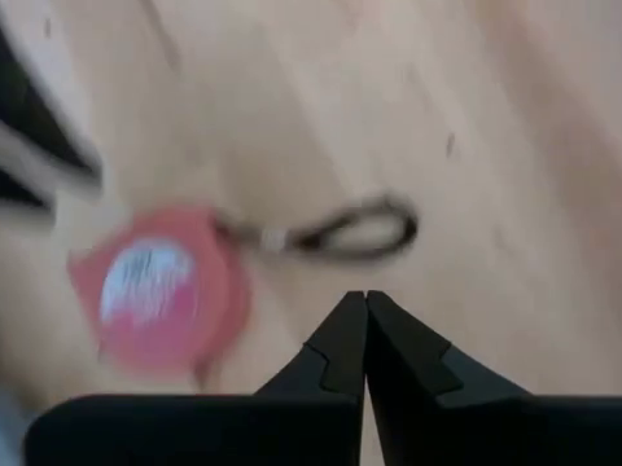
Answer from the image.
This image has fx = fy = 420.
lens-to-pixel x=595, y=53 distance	14.8 centimeters
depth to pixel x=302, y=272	16.3 centimeters
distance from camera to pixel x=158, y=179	18.3 centimeters
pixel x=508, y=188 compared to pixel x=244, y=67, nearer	pixel x=508, y=188
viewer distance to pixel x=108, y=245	15.9 centimeters
